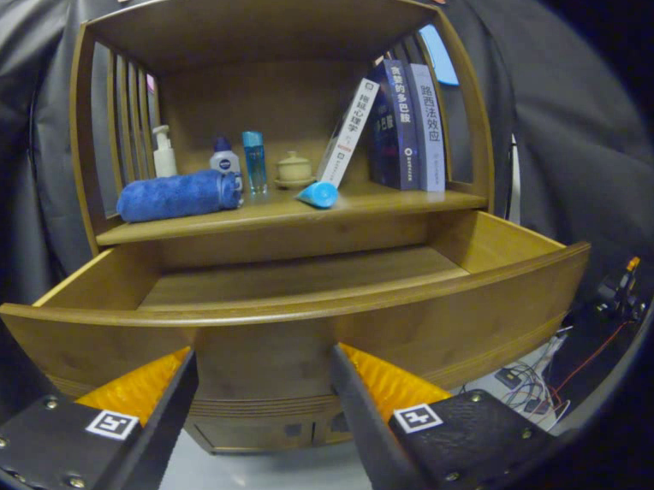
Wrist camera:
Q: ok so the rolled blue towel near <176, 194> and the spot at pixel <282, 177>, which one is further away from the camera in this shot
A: the spot at pixel <282, 177>
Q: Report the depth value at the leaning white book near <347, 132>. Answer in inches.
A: 18.2 in
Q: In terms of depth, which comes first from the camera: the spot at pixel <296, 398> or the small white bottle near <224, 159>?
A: the spot at pixel <296, 398>
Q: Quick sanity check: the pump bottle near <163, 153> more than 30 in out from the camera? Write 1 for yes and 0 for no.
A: 0
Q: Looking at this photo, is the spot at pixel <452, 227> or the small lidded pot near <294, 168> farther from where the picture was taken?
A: the small lidded pot near <294, 168>
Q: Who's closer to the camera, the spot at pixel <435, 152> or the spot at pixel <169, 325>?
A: the spot at pixel <169, 325>
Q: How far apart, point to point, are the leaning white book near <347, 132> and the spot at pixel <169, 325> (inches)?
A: 17.9 in
